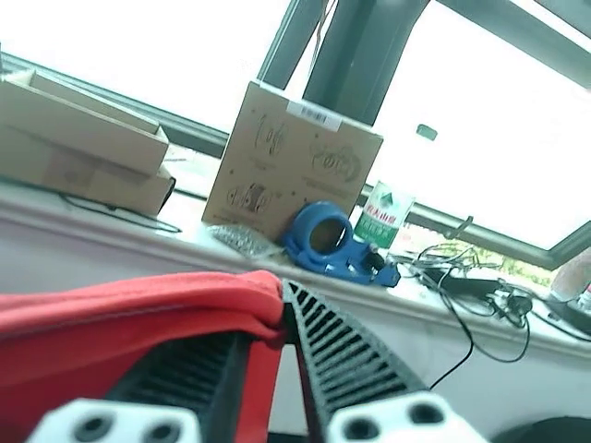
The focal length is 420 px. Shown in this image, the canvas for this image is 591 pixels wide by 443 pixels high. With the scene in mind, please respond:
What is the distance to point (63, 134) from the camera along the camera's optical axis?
1.516 feet

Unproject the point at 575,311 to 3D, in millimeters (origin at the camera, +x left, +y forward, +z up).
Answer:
(-541, 843, -181)

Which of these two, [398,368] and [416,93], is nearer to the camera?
[398,368]

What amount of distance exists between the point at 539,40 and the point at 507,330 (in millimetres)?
536

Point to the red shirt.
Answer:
[121,315]

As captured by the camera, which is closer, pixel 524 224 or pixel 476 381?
pixel 476 381

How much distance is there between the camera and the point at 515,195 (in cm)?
102.1

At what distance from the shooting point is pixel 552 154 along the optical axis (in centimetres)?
98.6

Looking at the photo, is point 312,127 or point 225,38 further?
point 225,38

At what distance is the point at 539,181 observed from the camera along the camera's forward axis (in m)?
1.015

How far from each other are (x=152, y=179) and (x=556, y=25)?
2.440 feet

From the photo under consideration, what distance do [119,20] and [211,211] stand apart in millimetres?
423

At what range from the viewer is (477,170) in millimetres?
967

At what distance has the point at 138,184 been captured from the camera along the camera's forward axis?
505mm

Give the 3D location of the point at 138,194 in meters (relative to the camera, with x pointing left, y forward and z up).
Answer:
(0.206, 0.507, 0.034)

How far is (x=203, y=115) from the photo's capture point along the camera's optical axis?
0.817 metres

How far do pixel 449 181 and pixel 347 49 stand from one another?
417 mm

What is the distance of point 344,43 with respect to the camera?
0.707 m
